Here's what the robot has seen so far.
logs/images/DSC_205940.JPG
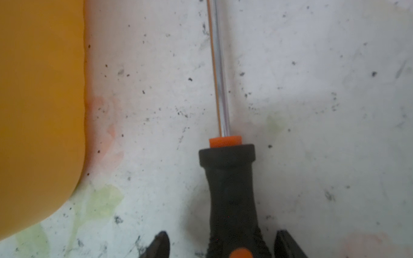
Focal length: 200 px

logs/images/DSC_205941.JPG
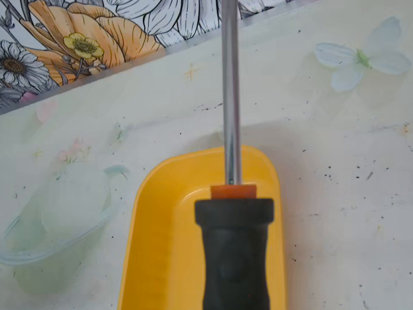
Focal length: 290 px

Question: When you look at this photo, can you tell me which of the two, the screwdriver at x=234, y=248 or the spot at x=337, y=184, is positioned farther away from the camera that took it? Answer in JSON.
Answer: {"value": "spot at x=337, y=184"}

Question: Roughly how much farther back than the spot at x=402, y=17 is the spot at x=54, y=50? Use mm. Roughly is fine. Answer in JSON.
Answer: {"value_mm": 261}

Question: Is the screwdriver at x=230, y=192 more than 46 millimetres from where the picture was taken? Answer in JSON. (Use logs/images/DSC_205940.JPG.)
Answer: {"value": true}

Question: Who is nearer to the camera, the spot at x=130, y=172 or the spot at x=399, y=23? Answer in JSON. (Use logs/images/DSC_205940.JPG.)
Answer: {"value": "spot at x=399, y=23"}

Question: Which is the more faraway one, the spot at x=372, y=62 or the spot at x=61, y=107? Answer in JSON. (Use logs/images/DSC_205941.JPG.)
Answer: {"value": "spot at x=61, y=107"}

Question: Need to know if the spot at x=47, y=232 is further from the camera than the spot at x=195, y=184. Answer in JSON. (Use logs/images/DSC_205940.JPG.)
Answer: {"value": true}

